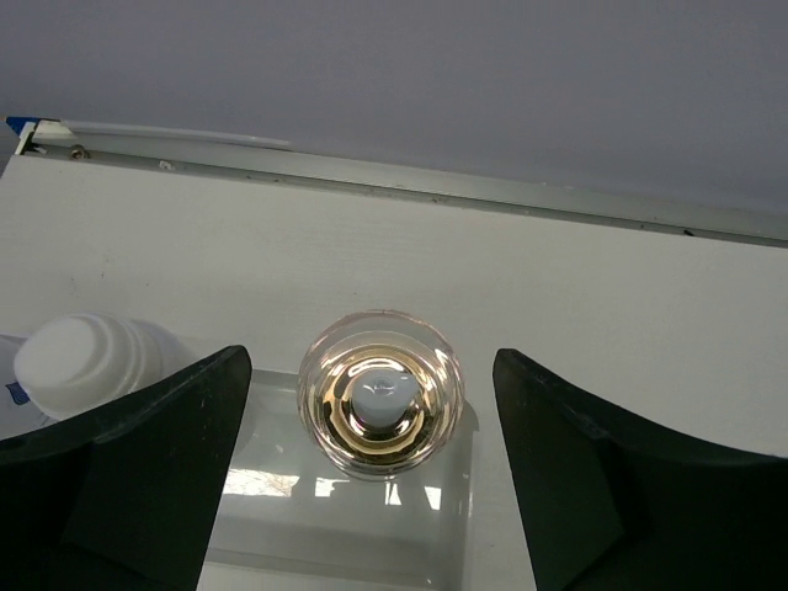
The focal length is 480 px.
Q: Which side should the gripper move toward to decrease its distance from the white tray at column 346, row 542?
A: Left
Q: Which should be considered farther from the gripper's fingertips, the white-capped bottle at column 80, row 362 or the amber bottle at column 379, row 394?
A: The white-capped bottle
Q: The white tray at column 346, row 542 stays put; to reach it, must the white-capped bottle at column 80, row 362 move farther from the camera or closer to it?
A: Farther
